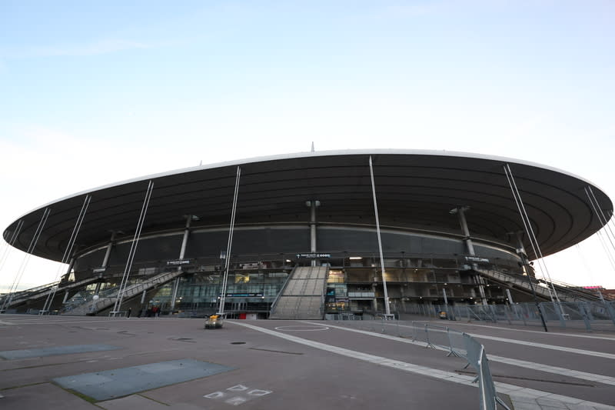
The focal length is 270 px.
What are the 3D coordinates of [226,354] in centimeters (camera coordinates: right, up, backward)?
(-226, -416, -744)

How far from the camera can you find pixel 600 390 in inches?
189

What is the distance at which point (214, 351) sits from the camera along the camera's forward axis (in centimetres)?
792

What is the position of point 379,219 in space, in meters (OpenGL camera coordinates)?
(14.01, -2.85, -52.03)

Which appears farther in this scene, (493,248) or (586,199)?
(493,248)

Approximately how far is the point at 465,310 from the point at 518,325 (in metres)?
6.89

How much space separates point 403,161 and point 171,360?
3454 cm

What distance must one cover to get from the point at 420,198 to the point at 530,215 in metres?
20.3

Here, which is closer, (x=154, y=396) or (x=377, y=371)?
(x=154, y=396)

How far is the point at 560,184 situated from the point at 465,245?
16662 millimetres

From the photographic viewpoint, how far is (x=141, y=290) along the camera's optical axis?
37344 millimetres

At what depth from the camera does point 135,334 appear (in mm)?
11797

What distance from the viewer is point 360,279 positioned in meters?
43.5

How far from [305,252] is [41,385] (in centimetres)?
3987

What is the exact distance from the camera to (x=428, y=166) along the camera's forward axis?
36.2 m

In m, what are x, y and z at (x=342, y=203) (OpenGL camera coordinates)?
(6.16, 0.27, -47.00)

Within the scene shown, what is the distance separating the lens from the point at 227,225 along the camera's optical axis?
51625 mm

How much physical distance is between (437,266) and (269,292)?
27.1m

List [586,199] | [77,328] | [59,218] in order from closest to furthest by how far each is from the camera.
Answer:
1. [77,328]
2. [586,199]
3. [59,218]

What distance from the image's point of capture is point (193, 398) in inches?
149

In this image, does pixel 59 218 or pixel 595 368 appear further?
pixel 59 218

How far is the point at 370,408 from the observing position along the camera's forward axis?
3.50 metres

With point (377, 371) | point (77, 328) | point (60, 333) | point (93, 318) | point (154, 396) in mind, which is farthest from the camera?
point (93, 318)
